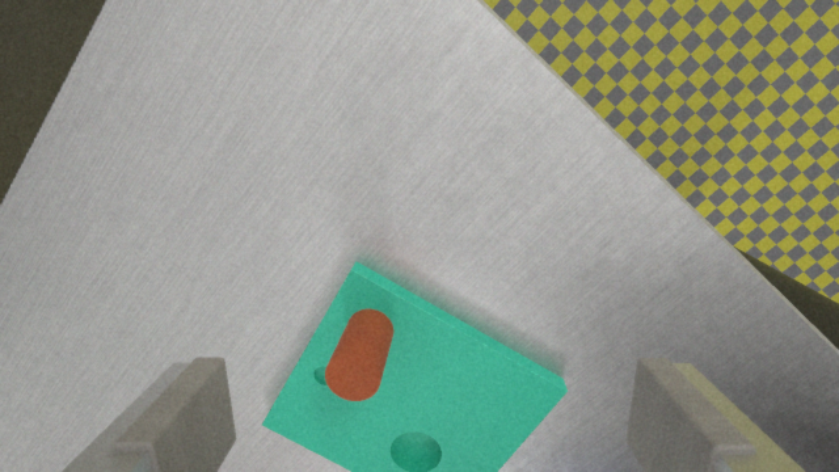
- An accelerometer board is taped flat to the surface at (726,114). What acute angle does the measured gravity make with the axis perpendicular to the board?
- Approx. 0°.
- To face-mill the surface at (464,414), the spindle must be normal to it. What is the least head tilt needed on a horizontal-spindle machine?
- Approx. 90°.
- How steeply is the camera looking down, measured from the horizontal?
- Approx. 71°.
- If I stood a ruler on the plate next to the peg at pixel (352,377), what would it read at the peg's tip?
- Approx. 42 mm.
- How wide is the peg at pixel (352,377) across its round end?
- Approx. 26 mm.
